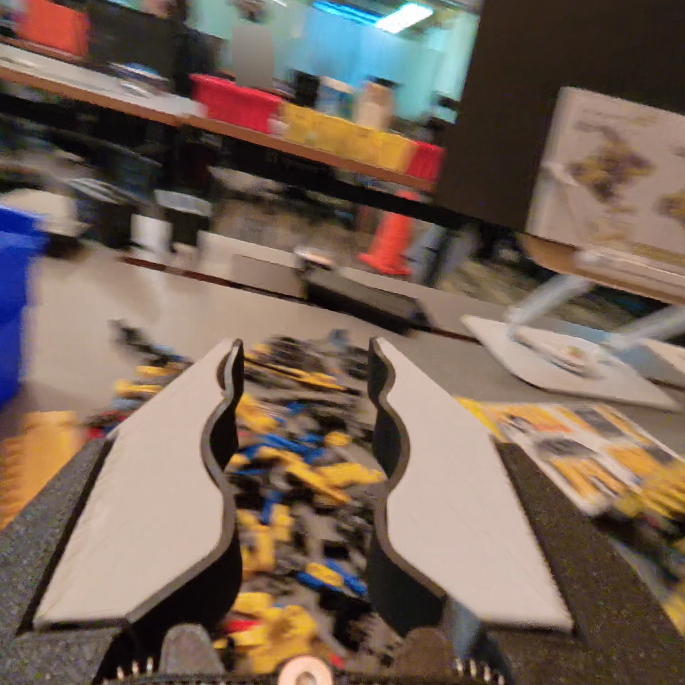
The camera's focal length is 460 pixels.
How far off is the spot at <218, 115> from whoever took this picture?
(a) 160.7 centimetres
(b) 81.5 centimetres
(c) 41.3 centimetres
(a) 160.7 centimetres
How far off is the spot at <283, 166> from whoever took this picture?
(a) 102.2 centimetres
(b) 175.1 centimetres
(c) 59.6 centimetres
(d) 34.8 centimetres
(b) 175.1 centimetres
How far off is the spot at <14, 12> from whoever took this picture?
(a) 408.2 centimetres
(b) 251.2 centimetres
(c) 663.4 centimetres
(a) 408.2 centimetres
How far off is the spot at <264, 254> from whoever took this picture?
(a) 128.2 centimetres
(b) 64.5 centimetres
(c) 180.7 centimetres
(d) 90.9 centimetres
(b) 64.5 centimetres
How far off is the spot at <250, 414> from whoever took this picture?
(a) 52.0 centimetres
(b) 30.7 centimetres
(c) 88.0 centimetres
(b) 30.7 centimetres
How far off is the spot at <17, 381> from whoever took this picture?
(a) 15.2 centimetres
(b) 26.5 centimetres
(b) 26.5 centimetres
